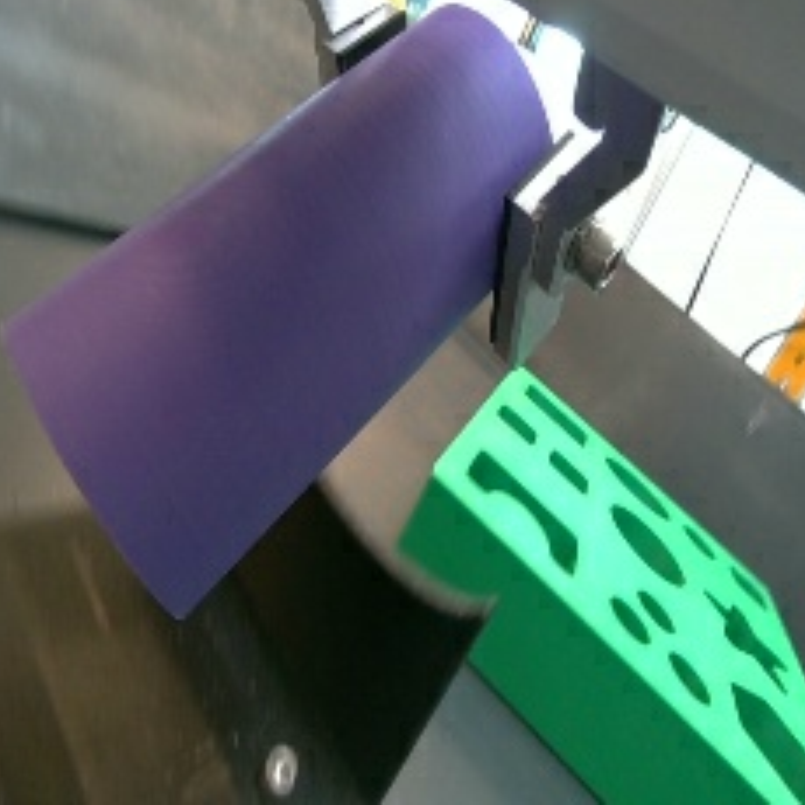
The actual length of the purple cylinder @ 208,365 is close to 4 inches.
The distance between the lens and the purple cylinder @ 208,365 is 4 inches.
